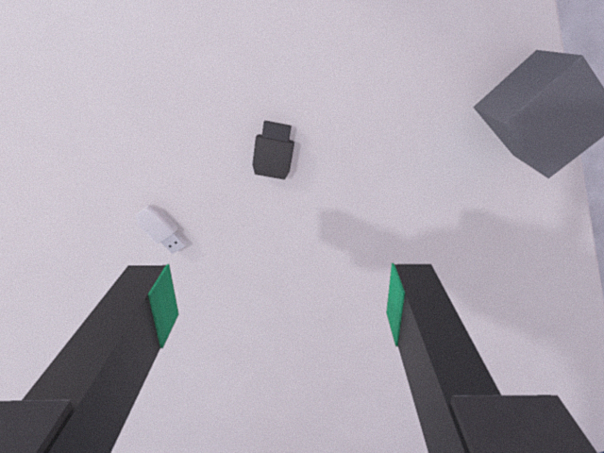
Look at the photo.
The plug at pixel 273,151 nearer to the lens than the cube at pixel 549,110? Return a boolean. False
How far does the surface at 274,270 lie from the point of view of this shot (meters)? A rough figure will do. I'd estimate 0.28 m.
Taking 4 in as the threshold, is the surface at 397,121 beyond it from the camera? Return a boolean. True
